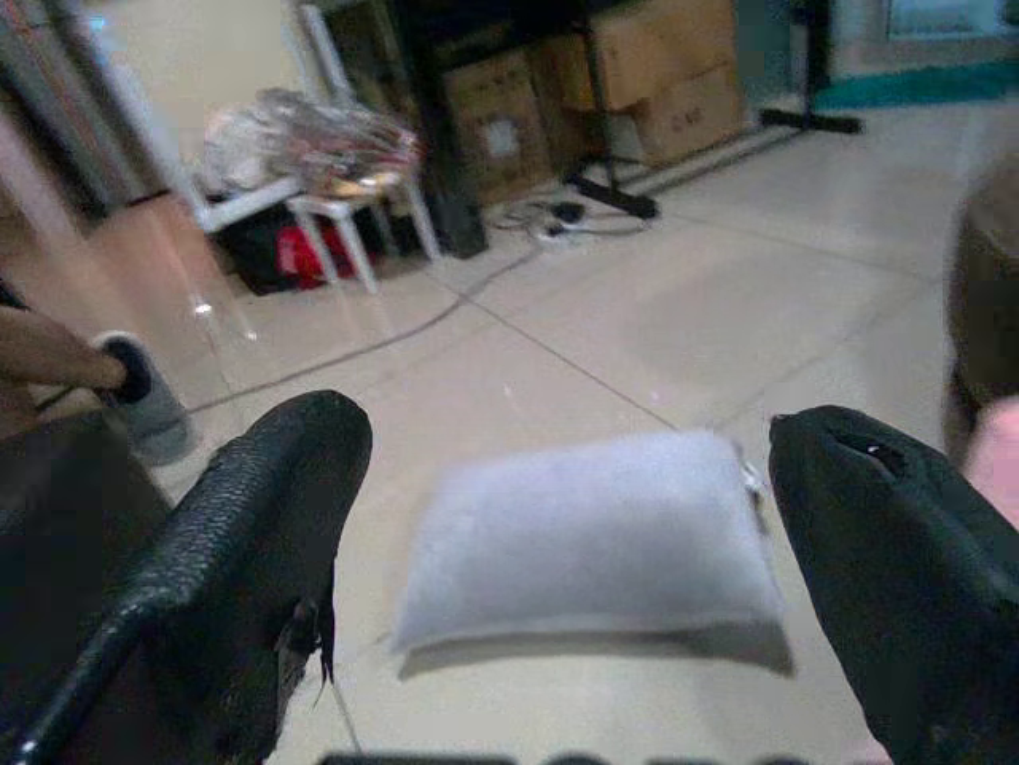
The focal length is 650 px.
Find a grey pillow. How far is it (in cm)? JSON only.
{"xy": [631, 534], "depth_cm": 66.4}
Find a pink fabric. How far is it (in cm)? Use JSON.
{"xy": [992, 462], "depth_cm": 42.8}
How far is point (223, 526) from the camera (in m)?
0.062
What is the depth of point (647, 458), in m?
0.739
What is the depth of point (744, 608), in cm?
61.2
